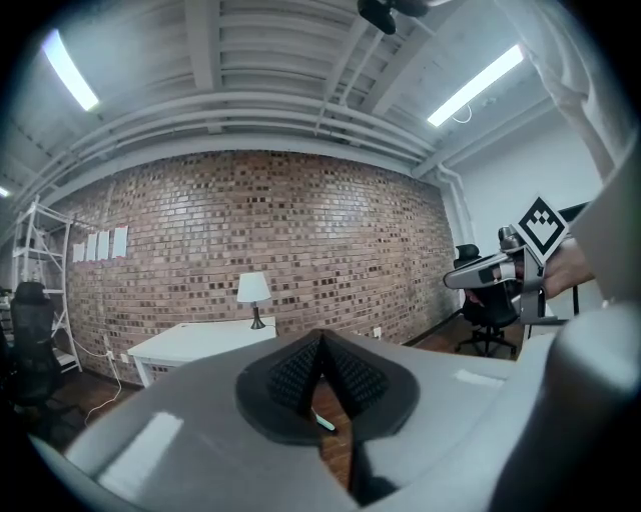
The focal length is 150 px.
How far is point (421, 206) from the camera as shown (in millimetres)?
2033

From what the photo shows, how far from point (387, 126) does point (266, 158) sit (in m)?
1.383

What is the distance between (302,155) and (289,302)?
154.1cm

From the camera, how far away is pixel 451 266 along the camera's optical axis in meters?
2.120

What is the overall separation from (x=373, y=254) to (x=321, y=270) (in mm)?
619

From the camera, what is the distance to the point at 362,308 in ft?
4.732

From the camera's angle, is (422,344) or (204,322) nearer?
(204,322)

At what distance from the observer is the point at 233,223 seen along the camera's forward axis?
1.180 metres

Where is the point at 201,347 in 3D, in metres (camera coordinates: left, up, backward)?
(0.608, -0.470, -0.586)

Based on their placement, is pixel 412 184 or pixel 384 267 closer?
pixel 384 267

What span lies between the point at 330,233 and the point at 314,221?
18.5cm

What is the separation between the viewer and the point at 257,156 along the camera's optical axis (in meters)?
1.330

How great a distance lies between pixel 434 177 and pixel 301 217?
8.811 feet

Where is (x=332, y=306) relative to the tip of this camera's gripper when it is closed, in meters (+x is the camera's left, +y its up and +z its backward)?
(-0.098, -0.411, -1.239)

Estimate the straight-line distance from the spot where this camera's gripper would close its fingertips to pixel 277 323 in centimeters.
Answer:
124.1

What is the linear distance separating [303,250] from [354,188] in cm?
95.1

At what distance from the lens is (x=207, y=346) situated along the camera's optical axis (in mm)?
608

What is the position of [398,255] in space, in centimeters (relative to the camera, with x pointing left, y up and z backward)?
(-93.3, 0.9, -169.9)

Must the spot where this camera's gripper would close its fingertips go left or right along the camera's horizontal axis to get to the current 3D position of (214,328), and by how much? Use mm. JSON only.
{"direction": "left", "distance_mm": 752}

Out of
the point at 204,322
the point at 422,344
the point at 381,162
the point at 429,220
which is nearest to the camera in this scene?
the point at 204,322

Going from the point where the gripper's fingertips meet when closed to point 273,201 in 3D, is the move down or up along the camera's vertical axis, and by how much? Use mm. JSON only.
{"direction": "up", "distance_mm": 561}

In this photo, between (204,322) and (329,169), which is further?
(329,169)

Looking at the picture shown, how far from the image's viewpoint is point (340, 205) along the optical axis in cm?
153.4

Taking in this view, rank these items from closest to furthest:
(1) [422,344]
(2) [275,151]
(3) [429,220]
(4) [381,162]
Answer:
(2) [275,151], (1) [422,344], (4) [381,162], (3) [429,220]

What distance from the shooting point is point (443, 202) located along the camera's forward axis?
92.32 inches

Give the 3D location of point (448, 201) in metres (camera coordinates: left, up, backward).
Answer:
(-2.449, 1.055, -2.298)

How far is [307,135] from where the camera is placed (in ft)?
5.109
